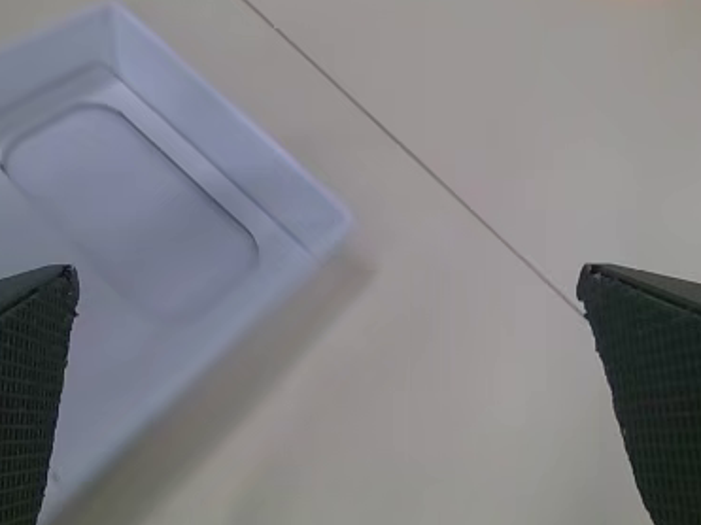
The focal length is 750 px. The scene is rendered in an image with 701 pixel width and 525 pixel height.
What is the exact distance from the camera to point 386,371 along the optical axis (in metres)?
0.20

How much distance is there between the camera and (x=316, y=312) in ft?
0.67

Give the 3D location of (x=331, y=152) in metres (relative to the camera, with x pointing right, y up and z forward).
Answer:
(-0.006, 0.036, 0.242)

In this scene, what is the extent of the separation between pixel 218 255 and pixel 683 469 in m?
0.14

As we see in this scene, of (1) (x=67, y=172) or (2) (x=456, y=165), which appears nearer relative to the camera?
(1) (x=67, y=172)

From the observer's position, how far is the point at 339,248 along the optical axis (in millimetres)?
220

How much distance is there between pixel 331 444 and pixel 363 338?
0.03 meters

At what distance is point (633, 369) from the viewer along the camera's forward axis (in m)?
0.09

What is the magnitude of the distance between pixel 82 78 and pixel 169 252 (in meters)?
0.07

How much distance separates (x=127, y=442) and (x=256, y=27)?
0.16 metres

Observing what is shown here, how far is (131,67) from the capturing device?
0.22 m

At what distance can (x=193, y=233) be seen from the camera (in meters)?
0.20

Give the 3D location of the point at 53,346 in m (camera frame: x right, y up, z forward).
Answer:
(-0.037, -0.011, 0.090)

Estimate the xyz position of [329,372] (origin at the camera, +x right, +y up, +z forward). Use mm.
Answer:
(-6, -29, 196)

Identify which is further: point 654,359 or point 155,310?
point 155,310

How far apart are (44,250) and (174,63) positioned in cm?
6.7

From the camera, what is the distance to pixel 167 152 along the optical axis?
0.21 metres

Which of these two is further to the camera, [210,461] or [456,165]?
[456,165]

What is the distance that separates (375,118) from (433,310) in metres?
0.08

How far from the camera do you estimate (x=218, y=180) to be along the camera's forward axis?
0.712ft

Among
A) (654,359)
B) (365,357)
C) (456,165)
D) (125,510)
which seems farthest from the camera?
(456,165)

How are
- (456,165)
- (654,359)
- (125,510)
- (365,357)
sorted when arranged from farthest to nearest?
1. (456,165)
2. (365,357)
3. (125,510)
4. (654,359)

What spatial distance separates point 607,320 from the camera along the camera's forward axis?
0.10 metres
